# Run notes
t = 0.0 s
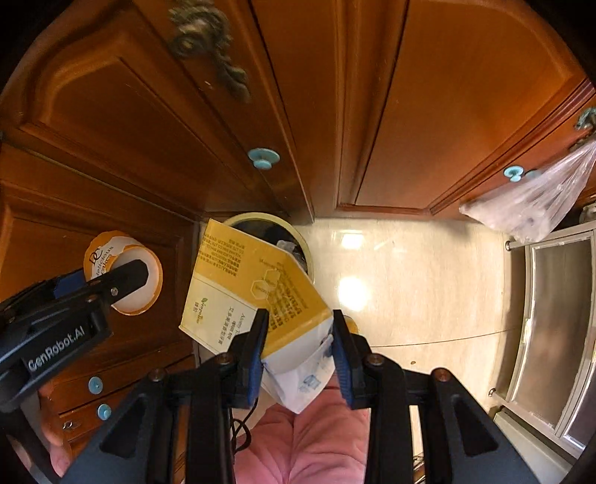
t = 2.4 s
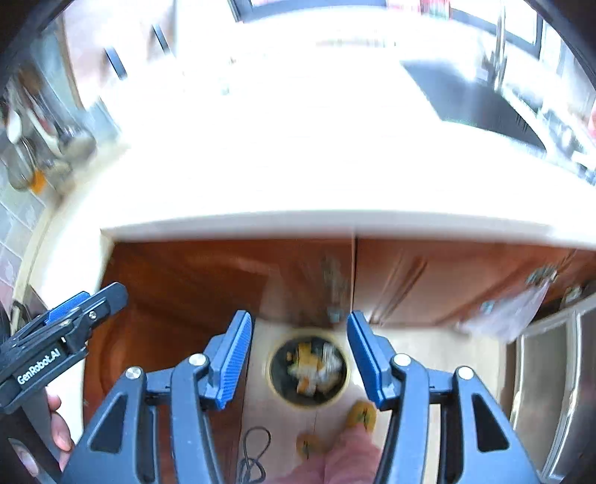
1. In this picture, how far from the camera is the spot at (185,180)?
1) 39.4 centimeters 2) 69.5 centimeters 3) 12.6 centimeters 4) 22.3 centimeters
4
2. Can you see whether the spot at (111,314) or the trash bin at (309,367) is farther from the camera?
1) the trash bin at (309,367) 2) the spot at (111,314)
1
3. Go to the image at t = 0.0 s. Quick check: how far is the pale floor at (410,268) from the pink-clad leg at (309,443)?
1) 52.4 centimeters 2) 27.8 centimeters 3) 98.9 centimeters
1
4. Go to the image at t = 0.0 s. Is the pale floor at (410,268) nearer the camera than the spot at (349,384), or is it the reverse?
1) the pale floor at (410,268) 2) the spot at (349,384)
2
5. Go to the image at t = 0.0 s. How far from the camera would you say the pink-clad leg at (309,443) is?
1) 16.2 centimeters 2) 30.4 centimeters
2
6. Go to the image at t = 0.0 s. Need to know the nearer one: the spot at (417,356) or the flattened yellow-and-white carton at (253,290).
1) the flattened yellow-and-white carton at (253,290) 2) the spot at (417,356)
1
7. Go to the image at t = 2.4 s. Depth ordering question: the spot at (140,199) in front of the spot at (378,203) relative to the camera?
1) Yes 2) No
2
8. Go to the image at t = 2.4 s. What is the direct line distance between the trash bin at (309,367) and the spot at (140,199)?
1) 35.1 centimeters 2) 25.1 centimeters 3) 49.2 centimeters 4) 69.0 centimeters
4
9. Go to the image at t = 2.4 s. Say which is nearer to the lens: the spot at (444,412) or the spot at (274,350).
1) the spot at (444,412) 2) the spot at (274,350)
1
